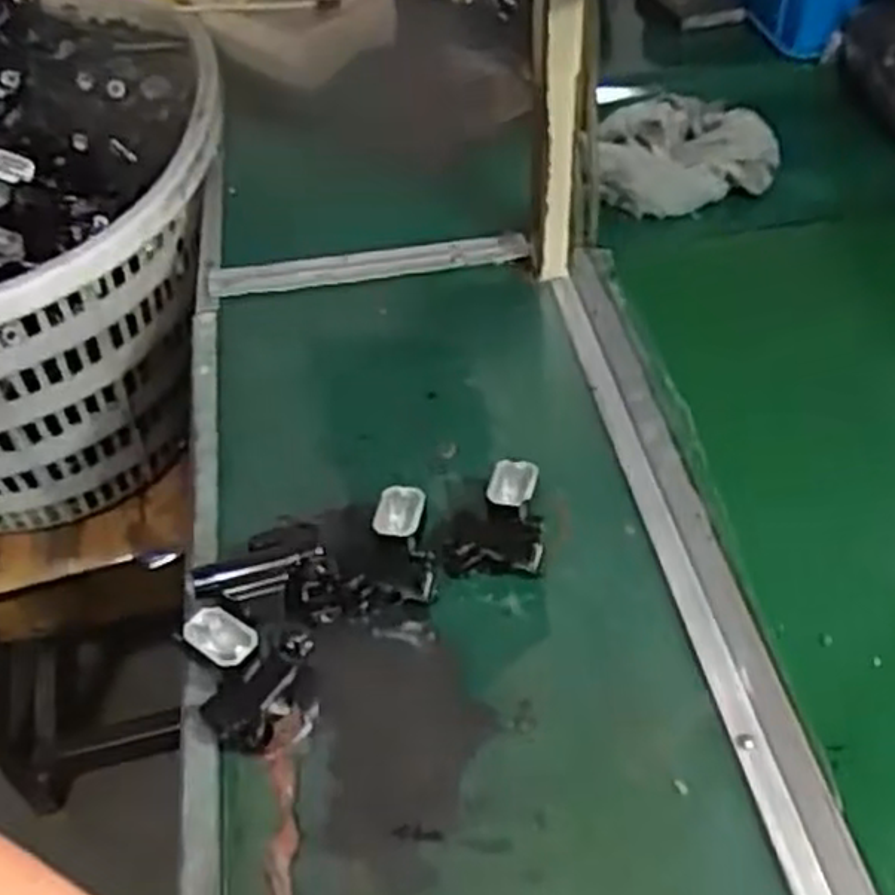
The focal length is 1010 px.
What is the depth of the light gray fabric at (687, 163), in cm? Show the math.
Endpoints: (594, 158), (780, 157)
Real size: about 16.8 cm
Size in the image = sqrt((780 - 594)^2 + (158 - 157)^2) = 186 px
Depth = focal length * real size / size in the image = 1010 * 16.8 / 186 = 91.2 cm
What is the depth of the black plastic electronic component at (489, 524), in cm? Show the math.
Endpoints: (501, 459), (500, 574)
Real size: about 7.0 cm
Size in the image = sqrt((501 - 500)^2 + (574 - 459)^2) = 115 px
Depth = focal length * real size / size in the image = 1010 * 7.0 / 115 = 61.5 cm
